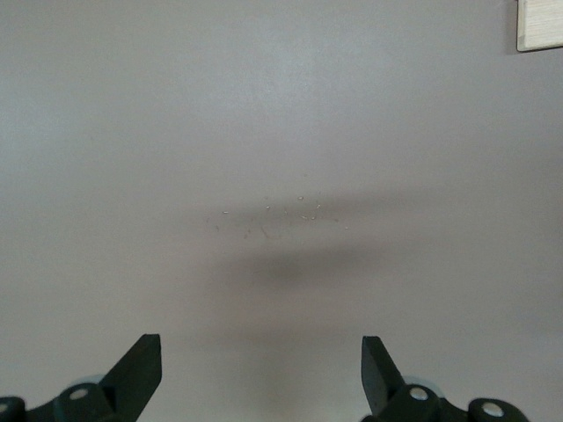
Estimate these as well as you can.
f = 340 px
**Which is nearer to the camera, would you say: the spot at [85, 182] or the spot at [353, 19]?**
spot at [353, 19]

**How far into the scene is the spot at [154, 389], counting from the camera, in centimeters? Just the number.**
14.2

**what depth is the spot at [475, 307] at
Give it in centimeters. Just the number.**
50.6

**If you stretched a string from the spot at [353, 19] straight to the spot at [85, 182], how long would it be, in centimeters? Just the number.**
42.8

**What depth would a depth sensor at the camera report for the spot at [113, 384], in centimeters? Just the number.**
11.4

**Please tell me the depth of the spot at [38, 150] as seen from the camera. Give it in centimeters. Just the number.**
48.3

